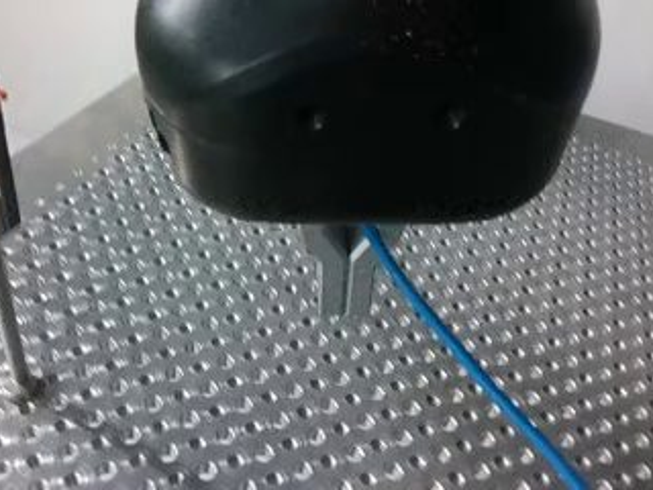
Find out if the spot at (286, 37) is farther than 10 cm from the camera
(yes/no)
No.

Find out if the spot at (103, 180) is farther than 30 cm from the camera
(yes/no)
Yes.

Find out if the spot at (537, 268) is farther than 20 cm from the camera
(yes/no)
Yes.

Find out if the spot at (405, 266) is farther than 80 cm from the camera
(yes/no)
No.

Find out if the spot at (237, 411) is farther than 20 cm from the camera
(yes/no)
Yes.

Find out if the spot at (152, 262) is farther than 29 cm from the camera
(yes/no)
Yes.

